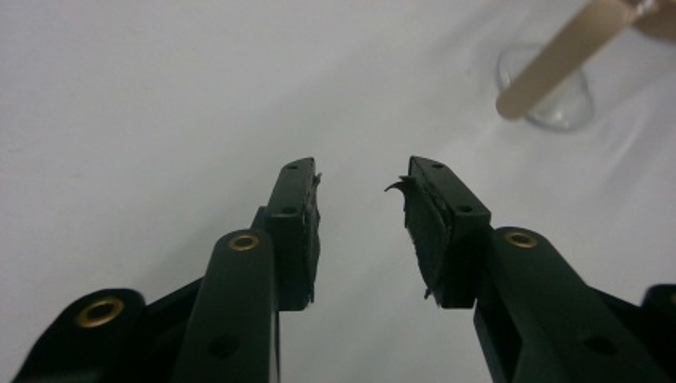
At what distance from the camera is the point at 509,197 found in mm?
200

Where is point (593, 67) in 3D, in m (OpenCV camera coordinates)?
(0.187, -0.090, 0.250)

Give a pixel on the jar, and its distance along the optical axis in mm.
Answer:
(557, 72), 146 mm

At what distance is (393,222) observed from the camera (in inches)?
7.22

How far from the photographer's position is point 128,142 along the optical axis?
0.583 ft

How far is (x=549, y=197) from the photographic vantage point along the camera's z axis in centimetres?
20.4

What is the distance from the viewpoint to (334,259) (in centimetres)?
17.2

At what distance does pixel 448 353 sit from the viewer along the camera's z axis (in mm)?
163

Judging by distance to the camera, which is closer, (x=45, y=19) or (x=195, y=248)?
(x=195, y=248)

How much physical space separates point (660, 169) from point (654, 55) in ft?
0.344

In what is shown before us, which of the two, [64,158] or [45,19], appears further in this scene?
[45,19]

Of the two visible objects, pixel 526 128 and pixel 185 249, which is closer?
pixel 185 249

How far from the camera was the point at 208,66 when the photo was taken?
202 mm

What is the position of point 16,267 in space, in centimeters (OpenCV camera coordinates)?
(-13.9, 3.3, 14.9)

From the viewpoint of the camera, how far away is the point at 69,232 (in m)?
0.157

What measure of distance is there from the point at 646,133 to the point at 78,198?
13.53 inches

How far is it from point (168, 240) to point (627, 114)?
30.1 cm

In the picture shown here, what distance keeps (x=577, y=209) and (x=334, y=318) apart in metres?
0.158
